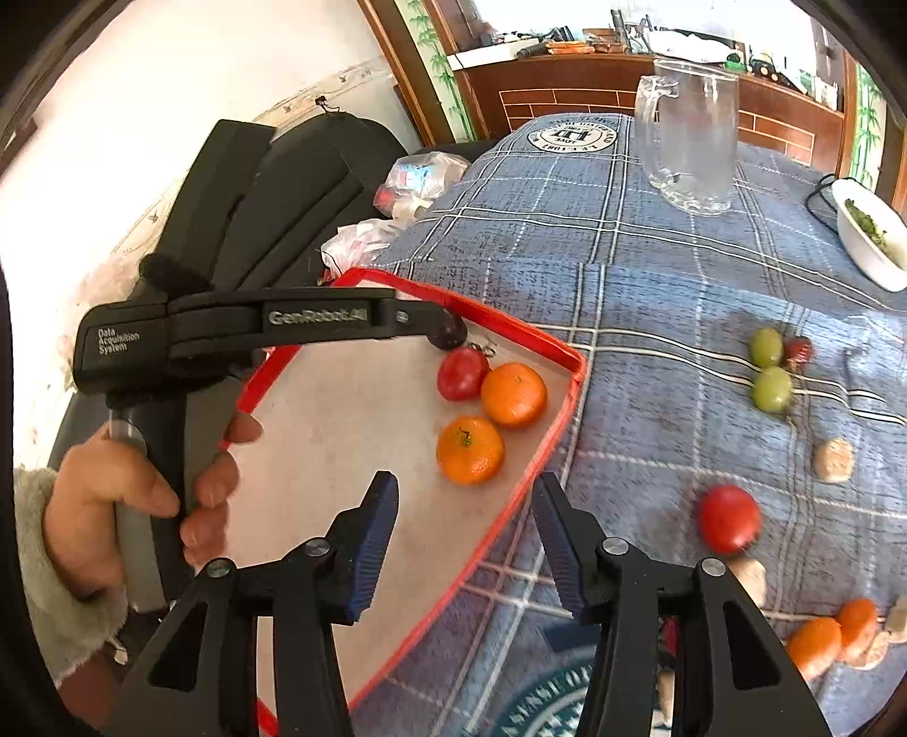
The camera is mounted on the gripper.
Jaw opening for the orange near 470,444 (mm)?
around 34 millimeters

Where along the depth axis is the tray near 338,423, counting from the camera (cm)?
around 22.7 centimeters

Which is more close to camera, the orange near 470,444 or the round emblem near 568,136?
the orange

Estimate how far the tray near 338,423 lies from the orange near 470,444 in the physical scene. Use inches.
around 4.2 inches

